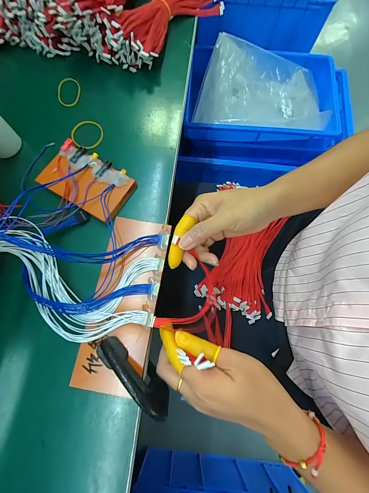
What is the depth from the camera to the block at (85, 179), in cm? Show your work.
Edges: (52, 159), (125, 203)
True size parallel to the image plane ≈ 11.3 cm
Size in the image = √((125 - 52)² + (203 - 159)²) = 85 px
Focal length ≈ 240 px
Depth = focal length × true size / size in the image = 240 × 11.3 / 85 = 31.9 cm
